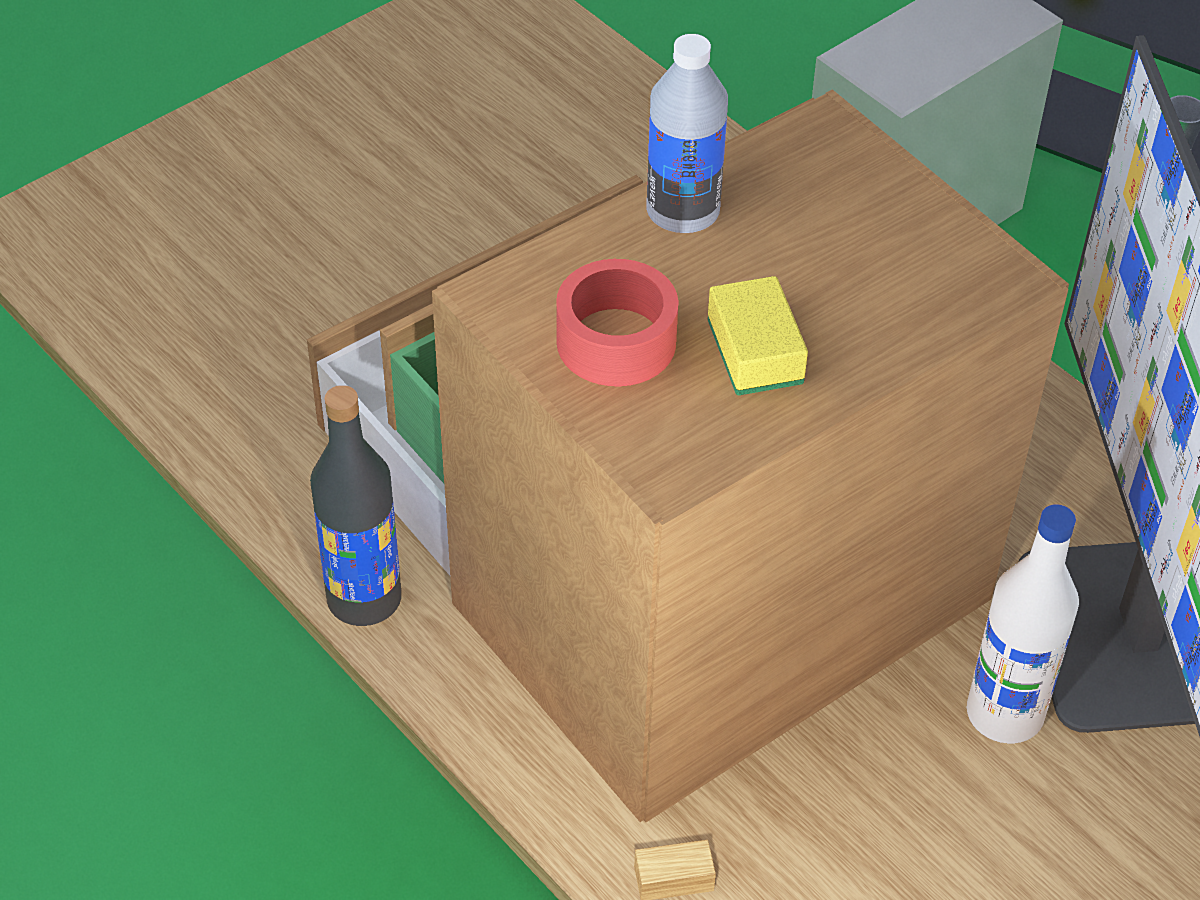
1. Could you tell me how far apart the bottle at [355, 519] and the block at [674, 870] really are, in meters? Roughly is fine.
about 0.4 metres
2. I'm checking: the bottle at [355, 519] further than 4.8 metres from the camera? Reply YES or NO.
NO
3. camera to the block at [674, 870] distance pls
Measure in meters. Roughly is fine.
about 2.0 metres
